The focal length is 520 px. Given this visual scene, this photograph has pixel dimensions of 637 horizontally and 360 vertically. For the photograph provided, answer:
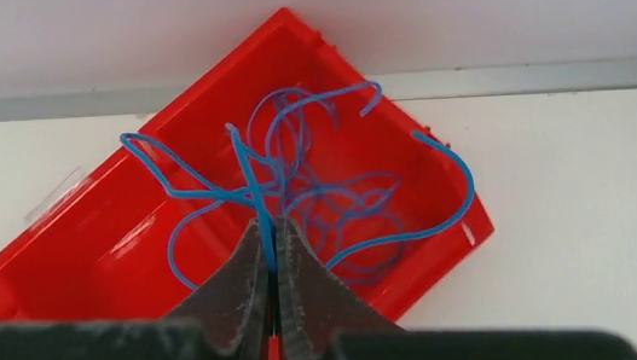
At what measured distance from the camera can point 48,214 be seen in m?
0.296

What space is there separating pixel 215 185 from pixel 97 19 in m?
0.132

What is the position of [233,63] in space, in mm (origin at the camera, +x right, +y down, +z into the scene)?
(-53, -72, 313)

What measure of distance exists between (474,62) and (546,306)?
0.568ft

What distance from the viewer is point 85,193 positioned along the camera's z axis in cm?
30.0

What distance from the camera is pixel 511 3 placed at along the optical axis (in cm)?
32.0

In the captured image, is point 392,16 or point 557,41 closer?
point 392,16

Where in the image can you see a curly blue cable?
(297,173)

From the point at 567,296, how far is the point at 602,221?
55 millimetres

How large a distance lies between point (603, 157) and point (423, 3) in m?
0.162

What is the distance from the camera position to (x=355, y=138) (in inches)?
13.96

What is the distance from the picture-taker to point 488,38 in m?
0.357

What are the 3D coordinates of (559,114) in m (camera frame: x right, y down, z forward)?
(0.163, -0.046, 0.371)

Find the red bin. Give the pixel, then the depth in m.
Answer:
[117, 263], 0.359 m

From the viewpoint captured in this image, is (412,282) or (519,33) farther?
(519,33)

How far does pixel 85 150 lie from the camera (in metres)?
0.393

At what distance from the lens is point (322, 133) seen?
36.6 centimetres

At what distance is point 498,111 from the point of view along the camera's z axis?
1.223 ft
